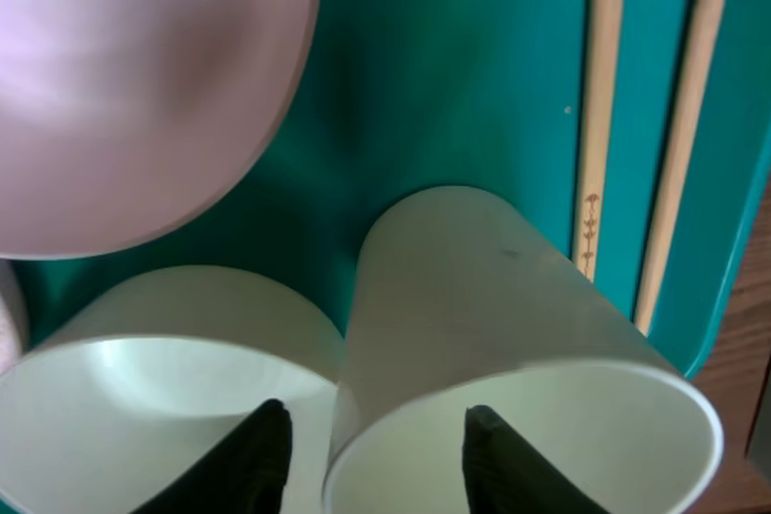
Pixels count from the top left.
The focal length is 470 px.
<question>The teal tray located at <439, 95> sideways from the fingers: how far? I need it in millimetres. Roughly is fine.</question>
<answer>18 millimeters to the right</answer>
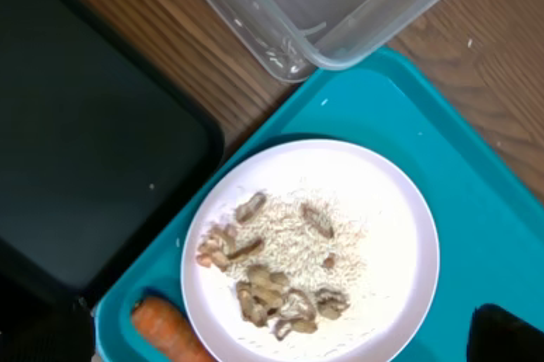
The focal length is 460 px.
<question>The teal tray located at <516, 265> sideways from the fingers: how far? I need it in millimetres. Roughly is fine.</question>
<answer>191 millimeters to the right</answer>
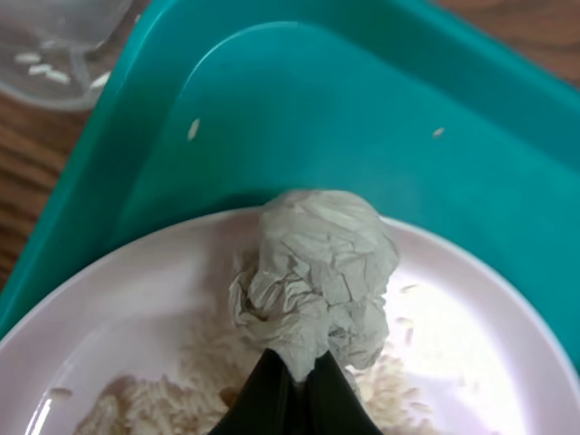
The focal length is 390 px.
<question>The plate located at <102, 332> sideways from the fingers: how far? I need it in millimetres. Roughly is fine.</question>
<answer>56 millimeters to the left</answer>
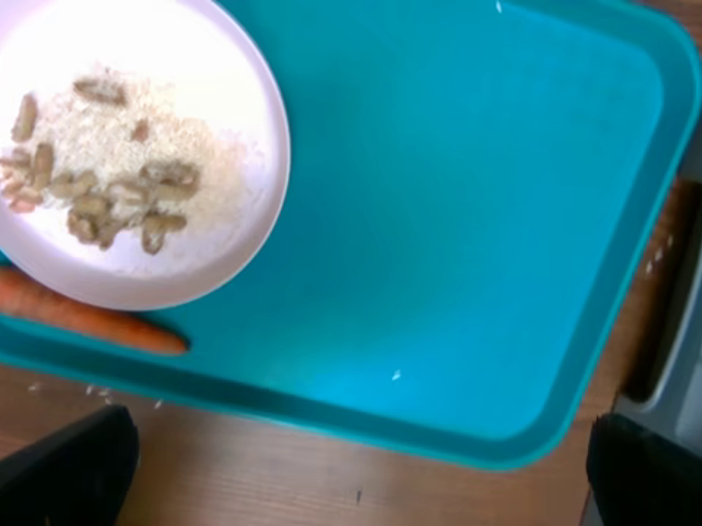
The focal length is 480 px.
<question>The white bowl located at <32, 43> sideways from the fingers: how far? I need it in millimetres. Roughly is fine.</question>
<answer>183 millimeters to the left</answer>
